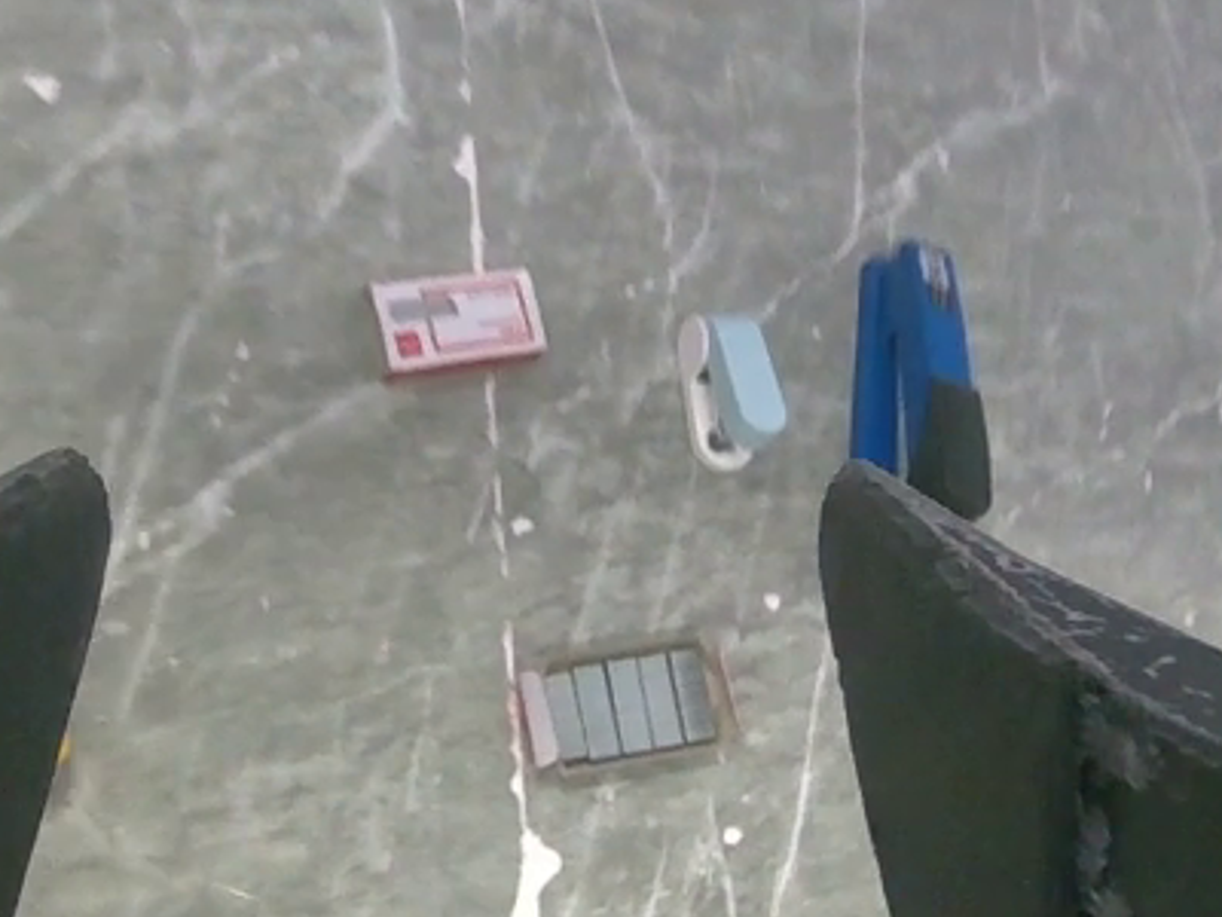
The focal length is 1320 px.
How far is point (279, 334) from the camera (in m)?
0.522
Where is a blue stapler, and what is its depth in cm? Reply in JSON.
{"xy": [918, 405], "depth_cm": 55.5}
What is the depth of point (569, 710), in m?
0.494
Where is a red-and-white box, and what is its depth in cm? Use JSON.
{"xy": [456, 319], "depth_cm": 53.4}
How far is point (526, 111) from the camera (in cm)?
60.6
